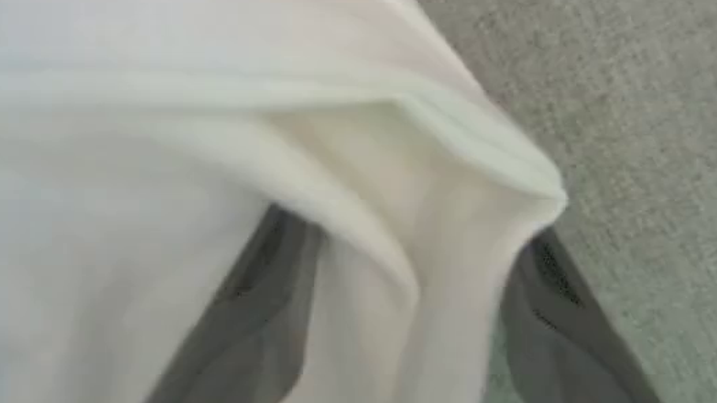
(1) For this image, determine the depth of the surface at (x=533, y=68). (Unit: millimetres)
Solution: 102 mm from the camera.
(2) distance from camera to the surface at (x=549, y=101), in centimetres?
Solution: 10.3 cm.
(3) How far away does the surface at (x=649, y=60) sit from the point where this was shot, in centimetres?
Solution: About 10.3 cm from the camera.
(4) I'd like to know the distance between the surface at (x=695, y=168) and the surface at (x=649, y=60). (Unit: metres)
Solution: I'd say 0.019 m.
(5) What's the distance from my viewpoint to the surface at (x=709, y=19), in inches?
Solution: About 4.1 in from the camera.
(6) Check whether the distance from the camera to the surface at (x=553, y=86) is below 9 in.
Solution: Yes.
